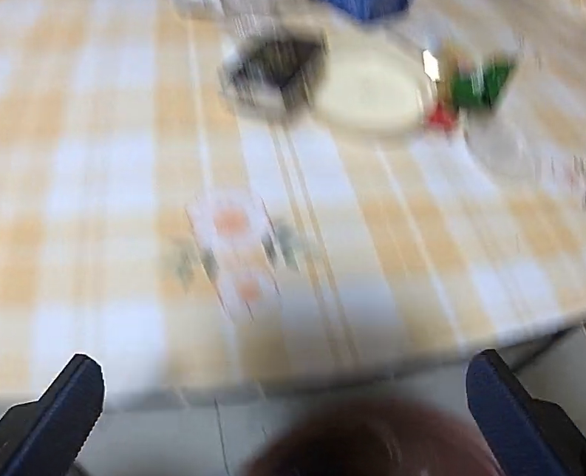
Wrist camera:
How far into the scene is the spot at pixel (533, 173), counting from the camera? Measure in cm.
Approximately 29.3 cm.
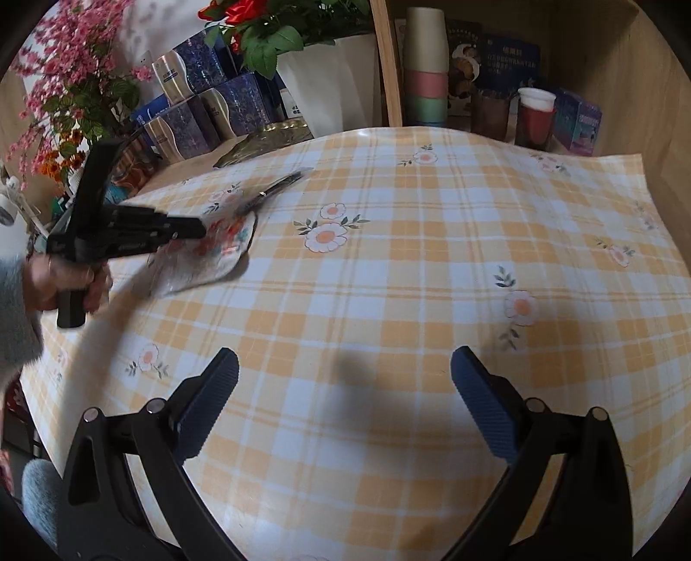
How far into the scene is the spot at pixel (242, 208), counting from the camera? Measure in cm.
Approximately 29.6 cm.
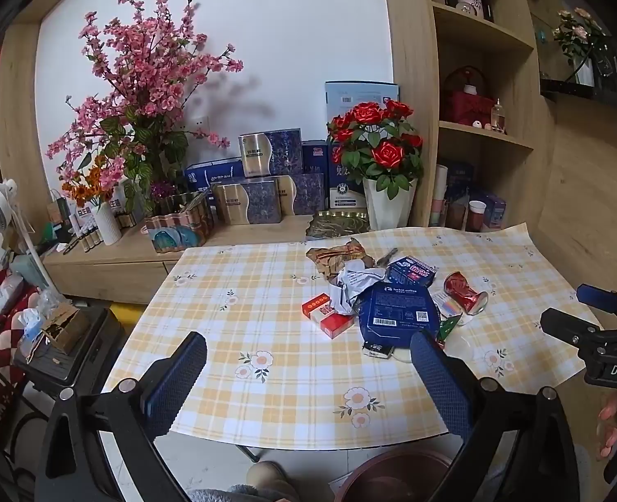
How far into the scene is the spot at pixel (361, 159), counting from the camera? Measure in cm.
Approximately 64.3 cm.
